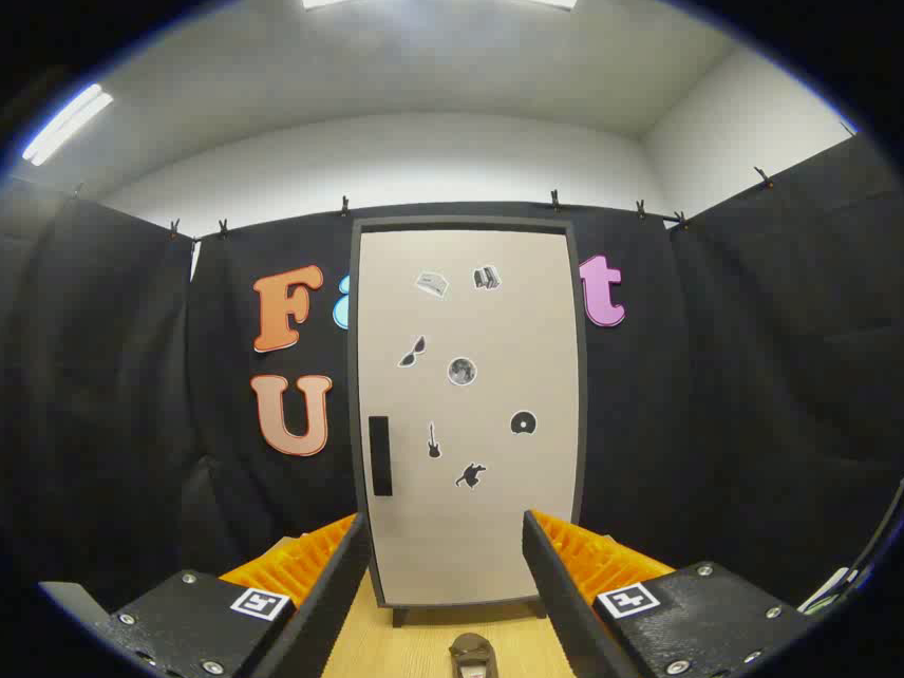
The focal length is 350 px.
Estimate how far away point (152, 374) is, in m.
0.902
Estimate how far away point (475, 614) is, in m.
0.573
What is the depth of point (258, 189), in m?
1.158
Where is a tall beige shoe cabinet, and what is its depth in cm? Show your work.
Location: (469, 413)
Opposite edges: (360, 414), (579, 411)
Apparent span = sqrt((579 - 360)^2 + (414 - 411)^2) = 219 px
Real span: about 33.8 cm
Depth = focal length * real span / apparent span = 350 * 33.8 / 219 = 54.0 cm
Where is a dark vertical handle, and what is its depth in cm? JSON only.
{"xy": [380, 455], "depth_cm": 50.0}
